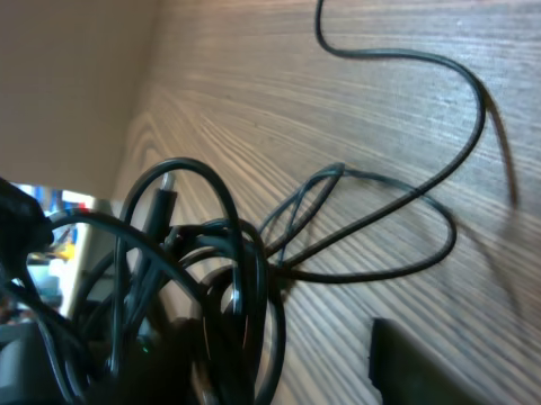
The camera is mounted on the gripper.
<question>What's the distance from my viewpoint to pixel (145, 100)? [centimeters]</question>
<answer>70.4 cm.</answer>
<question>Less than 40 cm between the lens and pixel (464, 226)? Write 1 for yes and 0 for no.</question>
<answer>1</answer>
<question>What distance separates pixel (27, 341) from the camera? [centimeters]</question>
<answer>32.0 cm.</answer>
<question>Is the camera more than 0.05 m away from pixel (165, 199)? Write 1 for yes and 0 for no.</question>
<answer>1</answer>
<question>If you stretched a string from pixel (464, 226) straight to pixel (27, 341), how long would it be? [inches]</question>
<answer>13.9 in.</answer>
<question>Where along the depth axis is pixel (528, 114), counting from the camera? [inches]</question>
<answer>5.5 in.</answer>
